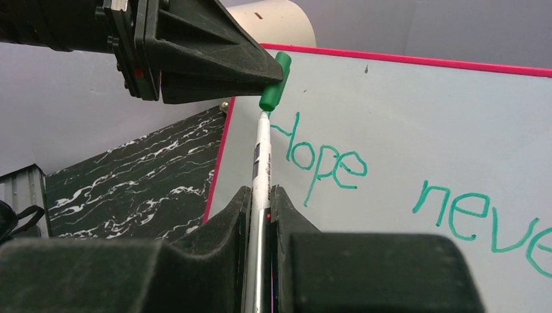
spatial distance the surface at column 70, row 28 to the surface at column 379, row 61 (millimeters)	229
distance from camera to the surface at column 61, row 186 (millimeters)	564
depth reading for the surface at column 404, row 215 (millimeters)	240
